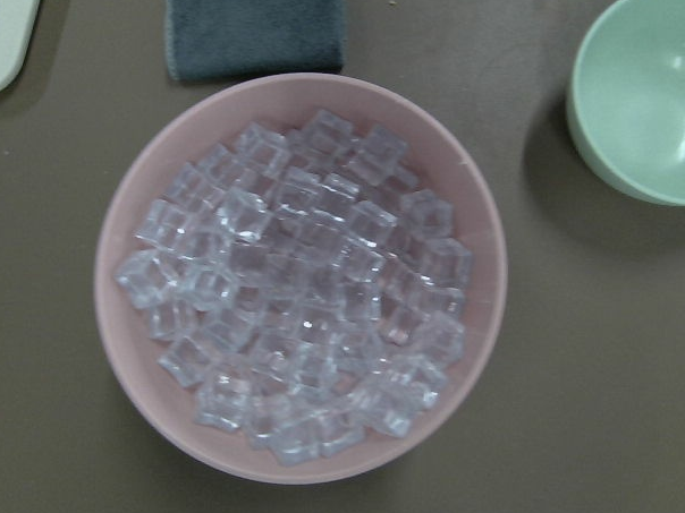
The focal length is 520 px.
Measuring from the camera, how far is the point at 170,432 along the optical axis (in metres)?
0.25

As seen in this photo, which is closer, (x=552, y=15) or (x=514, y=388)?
(x=514, y=388)

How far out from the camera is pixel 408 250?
0.984 feet

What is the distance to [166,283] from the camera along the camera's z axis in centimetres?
28.4

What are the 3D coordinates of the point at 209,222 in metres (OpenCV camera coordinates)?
(-0.075, -0.019, 0.297)

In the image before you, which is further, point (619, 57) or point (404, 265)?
point (619, 57)

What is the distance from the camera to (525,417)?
13.11 inches

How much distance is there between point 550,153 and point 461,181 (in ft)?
0.40

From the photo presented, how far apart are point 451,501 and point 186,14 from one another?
37.3 cm

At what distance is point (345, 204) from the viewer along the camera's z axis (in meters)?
0.30

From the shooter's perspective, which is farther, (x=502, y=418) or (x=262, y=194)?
(x=502, y=418)

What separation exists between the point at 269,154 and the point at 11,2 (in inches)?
10.12

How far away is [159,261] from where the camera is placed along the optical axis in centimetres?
28.4

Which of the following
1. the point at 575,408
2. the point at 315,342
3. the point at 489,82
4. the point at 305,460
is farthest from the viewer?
the point at 489,82

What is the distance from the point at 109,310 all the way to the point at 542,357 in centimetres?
25.9

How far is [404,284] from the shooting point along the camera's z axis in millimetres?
300

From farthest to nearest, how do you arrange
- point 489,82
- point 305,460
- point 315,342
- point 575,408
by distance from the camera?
point 489,82 > point 575,408 > point 315,342 > point 305,460

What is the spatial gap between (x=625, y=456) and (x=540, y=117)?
0.748ft

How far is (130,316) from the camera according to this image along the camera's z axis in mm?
274

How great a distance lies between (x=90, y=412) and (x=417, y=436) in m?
0.23

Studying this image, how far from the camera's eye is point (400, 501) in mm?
332

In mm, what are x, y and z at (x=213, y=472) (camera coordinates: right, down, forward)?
(-83, 140, 341)

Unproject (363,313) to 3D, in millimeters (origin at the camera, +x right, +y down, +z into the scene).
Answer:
(12, 33, 304)
